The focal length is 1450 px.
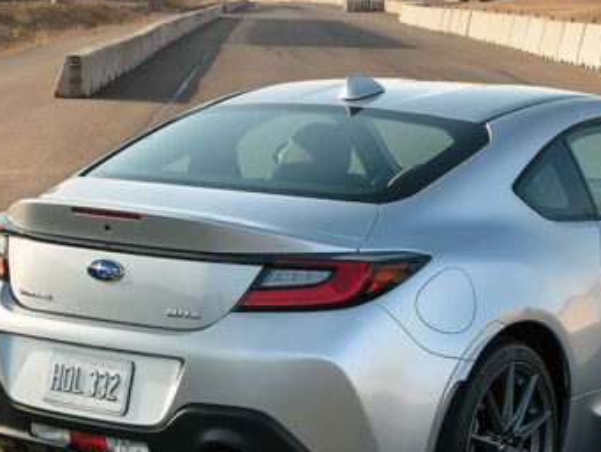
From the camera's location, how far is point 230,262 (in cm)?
419

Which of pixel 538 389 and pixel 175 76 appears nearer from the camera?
pixel 538 389

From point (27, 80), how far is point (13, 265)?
23223 mm

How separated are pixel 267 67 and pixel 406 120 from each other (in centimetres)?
2727

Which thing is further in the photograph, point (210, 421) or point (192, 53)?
point (192, 53)

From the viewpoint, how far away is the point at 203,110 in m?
5.68

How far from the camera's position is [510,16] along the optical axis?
48.5 m

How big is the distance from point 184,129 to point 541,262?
1.52 m

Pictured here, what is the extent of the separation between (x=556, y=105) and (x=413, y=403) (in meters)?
1.64

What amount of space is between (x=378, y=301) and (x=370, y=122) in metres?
1.14

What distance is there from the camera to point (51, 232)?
4504mm

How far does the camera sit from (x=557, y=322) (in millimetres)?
4587

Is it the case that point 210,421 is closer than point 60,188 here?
Yes

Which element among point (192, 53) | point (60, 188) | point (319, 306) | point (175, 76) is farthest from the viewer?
point (192, 53)

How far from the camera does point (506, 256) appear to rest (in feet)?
14.6

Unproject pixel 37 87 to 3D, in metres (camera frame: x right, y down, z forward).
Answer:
(-4.58, -2.42, 25.49)

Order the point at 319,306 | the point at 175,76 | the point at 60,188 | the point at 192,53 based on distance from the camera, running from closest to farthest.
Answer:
the point at 319,306 < the point at 60,188 < the point at 175,76 < the point at 192,53

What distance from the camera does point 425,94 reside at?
5386 millimetres

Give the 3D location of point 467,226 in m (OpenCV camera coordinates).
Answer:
(0.51, 0.00, 4.45)

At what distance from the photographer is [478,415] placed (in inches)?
174

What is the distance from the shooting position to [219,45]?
1732 inches

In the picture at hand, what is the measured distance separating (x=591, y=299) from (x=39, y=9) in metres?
53.9

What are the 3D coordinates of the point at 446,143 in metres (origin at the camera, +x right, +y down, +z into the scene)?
(0.49, -0.27, 4.86)
